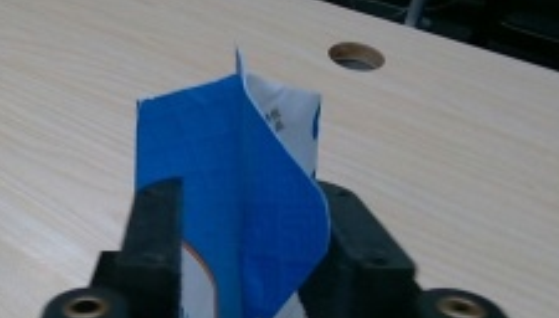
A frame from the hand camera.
So is pixel column 127, row 207 further from the camera than 40 centimetres, would you say? Reply YES or NO.
NO.

How far is pixel column 142, row 1 from pixel column 132, row 311?
About 52.2 centimetres.

distance from pixel column 277, row 264 to pixel column 137, row 95?
Around 35.6 centimetres.

So which is further, pixel column 132, row 311 or pixel column 142, row 1?
The more distant is pixel column 142, row 1.

